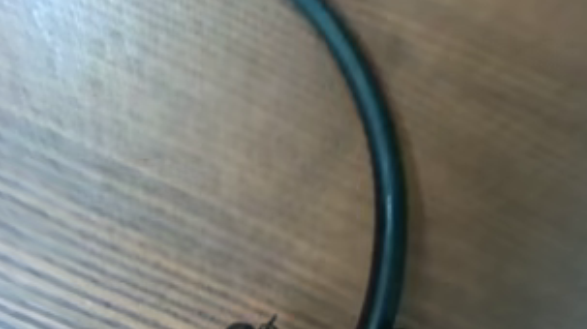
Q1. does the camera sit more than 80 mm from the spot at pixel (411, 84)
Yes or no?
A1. Yes.

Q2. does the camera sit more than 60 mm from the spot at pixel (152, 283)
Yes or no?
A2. Yes.

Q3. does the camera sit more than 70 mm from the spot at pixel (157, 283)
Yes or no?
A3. Yes.

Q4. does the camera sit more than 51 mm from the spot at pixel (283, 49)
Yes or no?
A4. Yes.

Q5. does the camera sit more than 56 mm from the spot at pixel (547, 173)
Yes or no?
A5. Yes.

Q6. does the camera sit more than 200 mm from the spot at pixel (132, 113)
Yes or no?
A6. No.

